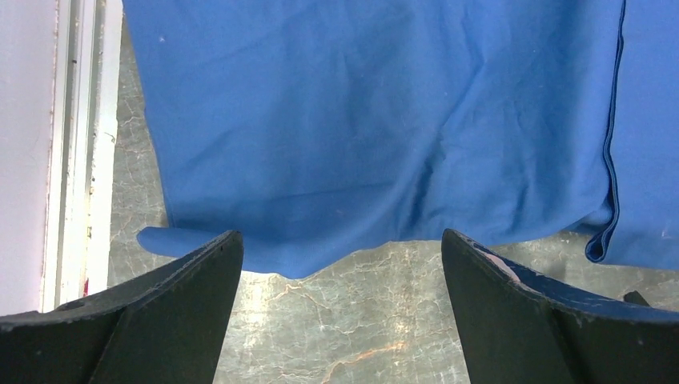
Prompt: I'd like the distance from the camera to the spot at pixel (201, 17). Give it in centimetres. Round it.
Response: 30 cm

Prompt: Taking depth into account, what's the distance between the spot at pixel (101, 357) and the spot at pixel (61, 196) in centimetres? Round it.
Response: 35 cm

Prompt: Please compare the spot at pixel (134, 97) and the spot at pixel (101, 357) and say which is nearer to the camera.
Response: the spot at pixel (101, 357)

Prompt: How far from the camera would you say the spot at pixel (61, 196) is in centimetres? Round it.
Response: 32 cm

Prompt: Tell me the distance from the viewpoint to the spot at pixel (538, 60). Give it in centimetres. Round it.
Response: 30 cm

